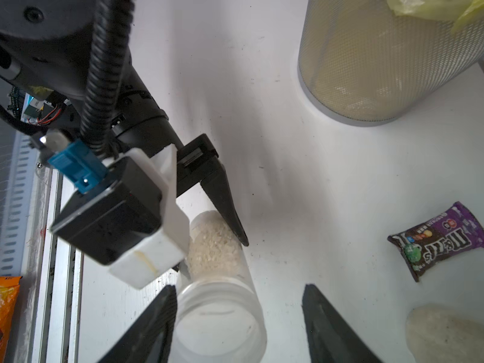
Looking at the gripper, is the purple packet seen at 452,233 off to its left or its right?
Right
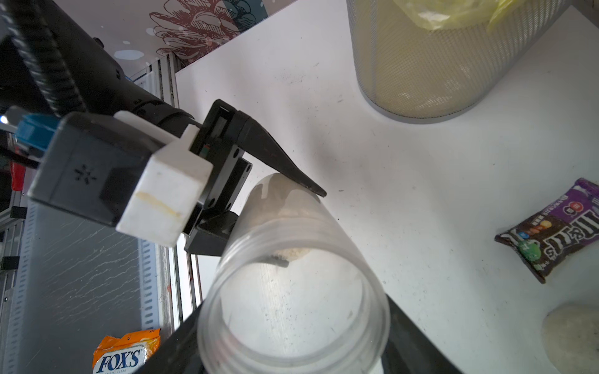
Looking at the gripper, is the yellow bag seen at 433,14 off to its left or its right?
Right
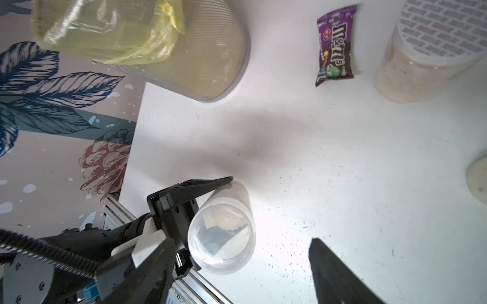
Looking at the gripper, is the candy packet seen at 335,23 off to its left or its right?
Right
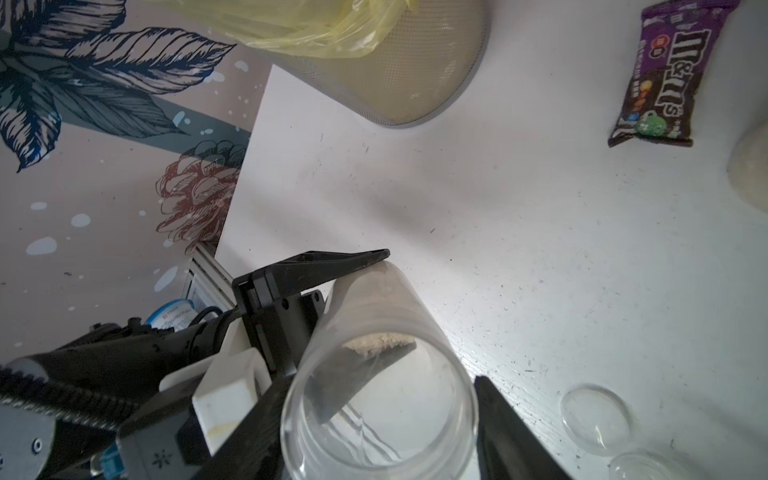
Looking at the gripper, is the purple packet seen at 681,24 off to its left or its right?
Right
